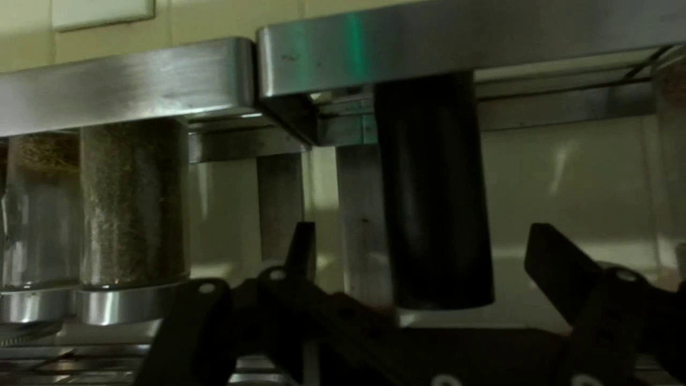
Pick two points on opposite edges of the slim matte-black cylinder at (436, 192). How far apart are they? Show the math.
Real size ≈ 3.8 cm
Opposite edges: (384, 198), (485, 188)
Size in the image = √((485 - 384)² + (198 - 188)²) = 101 px
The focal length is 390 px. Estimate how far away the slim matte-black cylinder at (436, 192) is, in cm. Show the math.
Distance = focal length · real size / size in the image = 390 · 3.8 / 101 = 14.7 cm
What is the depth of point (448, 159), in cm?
14.3
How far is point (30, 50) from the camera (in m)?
0.262
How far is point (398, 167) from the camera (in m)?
0.148
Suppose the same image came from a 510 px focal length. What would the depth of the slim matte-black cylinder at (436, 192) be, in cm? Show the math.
Distance = focal length · real size / size in the image = 510 · 3.8 / 101 = 19.2 cm
